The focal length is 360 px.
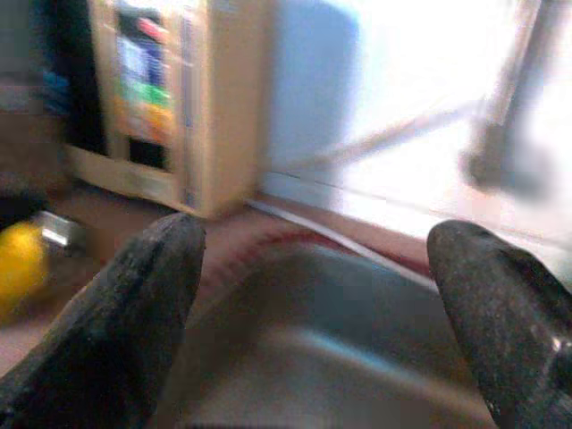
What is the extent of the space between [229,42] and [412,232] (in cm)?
30.9

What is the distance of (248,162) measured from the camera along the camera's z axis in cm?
44.9

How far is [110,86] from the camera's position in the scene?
38.7 cm

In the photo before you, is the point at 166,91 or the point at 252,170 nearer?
the point at 166,91

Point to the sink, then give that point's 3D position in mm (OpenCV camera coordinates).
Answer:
(331, 357), at (58, 182, 443)

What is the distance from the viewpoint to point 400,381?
1.368 ft

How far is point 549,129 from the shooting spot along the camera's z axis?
1.185ft

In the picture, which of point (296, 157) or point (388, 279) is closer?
point (388, 279)

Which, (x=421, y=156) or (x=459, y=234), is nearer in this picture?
(x=459, y=234)

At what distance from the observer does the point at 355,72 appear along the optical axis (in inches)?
16.98

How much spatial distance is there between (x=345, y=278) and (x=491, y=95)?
0.251 m

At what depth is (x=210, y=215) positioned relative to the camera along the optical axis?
1.328 feet

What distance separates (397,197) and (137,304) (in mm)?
425

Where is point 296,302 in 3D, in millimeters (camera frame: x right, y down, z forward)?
(15, 114, 443)

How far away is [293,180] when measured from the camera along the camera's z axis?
510 millimetres

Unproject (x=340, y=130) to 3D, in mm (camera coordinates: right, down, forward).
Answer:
(72, -101, 460)

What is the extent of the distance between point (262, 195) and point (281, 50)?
0.197m

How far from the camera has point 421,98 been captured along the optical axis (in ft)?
1.331
